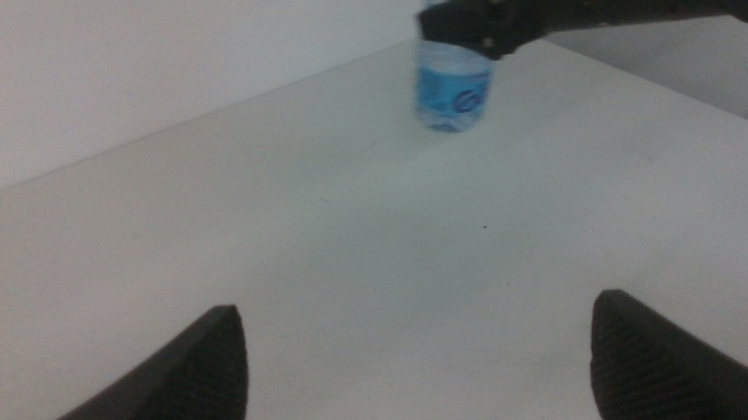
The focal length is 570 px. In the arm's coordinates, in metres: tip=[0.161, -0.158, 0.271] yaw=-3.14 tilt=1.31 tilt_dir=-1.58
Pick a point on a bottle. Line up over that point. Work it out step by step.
Bottle: at (452, 88)
Where the gripper would land: below the picture
Offset right in the picture ≈ 0.046 m
Offset up in the picture ≈ 0.414 m
Picture right, in the arm's axes = (cos(yaw), sin(yaw)) = (cos(-3.14), sin(-3.14)) = (-1.000, -0.002)
Picture up, in the arm's axes = (-sin(yaw), cos(yaw)) = (0.002, -1.000)
Move = offset right × picture right + offset up × picture up = 0.046 × (-1.000, -0.002) + 0.414 × (0.002, -1.000) = (-0.045, -0.414) m
Target = tip + move = (0.161, -0.158) + (-0.045, -0.414) = (0.116, -0.572) m
Distance to move = √((-0.045)² + (-0.414)²) = 0.416 m
Lined up already (within 0.02 m)? 0.416 ≥ 0.02, so no
